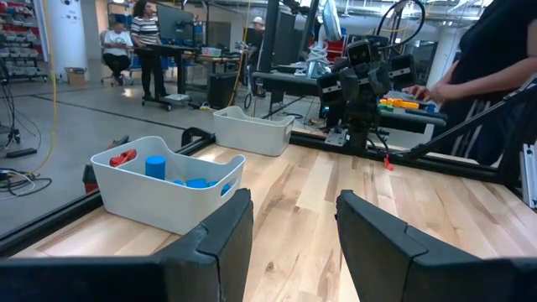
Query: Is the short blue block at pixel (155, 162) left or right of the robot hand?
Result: Left
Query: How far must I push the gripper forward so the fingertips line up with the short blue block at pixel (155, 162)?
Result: 0.305m
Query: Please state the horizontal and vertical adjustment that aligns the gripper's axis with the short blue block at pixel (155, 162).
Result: Left: 0.195m, down: 0.105m
